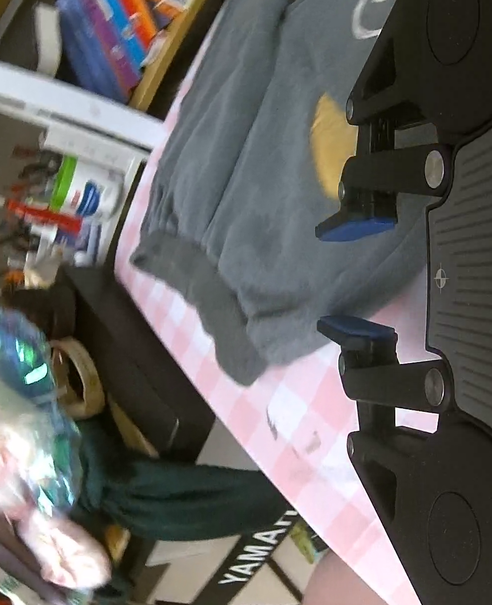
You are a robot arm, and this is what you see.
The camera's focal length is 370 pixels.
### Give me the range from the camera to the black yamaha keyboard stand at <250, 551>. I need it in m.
0.719 m

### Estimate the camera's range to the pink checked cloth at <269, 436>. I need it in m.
0.212 m

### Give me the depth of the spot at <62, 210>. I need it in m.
0.504 m

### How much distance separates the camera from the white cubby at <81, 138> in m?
0.471 m

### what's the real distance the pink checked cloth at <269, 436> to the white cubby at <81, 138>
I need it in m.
0.486 m

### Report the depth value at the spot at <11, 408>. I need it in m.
0.277 m

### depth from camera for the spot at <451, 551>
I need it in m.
0.049 m

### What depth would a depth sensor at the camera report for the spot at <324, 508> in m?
0.171 m

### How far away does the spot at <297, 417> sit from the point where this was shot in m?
0.199 m

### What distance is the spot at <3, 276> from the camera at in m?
0.600 m

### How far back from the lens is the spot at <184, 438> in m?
0.292 m

